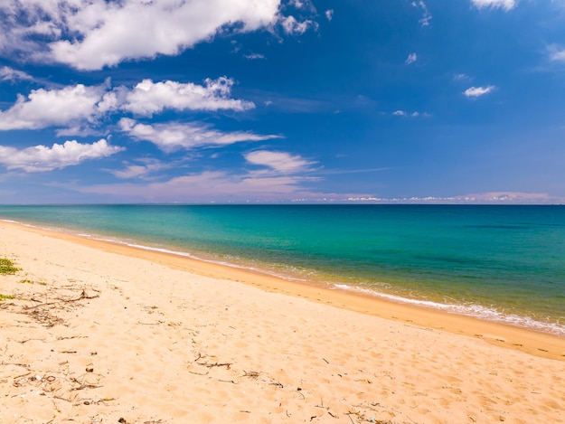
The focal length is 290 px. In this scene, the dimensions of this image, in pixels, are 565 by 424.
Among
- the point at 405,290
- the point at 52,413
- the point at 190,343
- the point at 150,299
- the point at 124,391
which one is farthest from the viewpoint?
the point at 405,290

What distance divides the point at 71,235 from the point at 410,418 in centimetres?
4913

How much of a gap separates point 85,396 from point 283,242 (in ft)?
119

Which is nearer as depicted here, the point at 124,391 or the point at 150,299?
the point at 124,391

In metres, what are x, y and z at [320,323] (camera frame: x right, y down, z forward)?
(1.50, 4.42, 11.37)

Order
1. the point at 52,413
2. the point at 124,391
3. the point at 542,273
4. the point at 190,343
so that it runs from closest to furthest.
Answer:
the point at 52,413, the point at 124,391, the point at 190,343, the point at 542,273

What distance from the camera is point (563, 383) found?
324 inches

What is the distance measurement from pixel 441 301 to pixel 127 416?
17.9 meters

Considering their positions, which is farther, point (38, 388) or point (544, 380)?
point (544, 380)

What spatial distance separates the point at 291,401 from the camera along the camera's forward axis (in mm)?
5963

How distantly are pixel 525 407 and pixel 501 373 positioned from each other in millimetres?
1818

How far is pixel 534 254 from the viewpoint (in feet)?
107

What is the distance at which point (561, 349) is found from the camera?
458 inches

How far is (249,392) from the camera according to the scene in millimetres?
6086

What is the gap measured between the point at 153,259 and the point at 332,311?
18.2 metres

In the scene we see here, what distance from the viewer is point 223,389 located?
6.06 metres

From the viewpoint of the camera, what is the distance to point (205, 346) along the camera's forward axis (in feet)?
26.1

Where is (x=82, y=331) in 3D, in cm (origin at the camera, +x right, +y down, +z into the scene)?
(-519, 312, 748)

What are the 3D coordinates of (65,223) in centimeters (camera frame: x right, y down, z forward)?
(-4975, 287, 6604)

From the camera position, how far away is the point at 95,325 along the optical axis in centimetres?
805

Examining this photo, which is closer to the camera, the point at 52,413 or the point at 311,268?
the point at 52,413

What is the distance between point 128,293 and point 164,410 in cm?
795

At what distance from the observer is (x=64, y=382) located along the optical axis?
518 centimetres
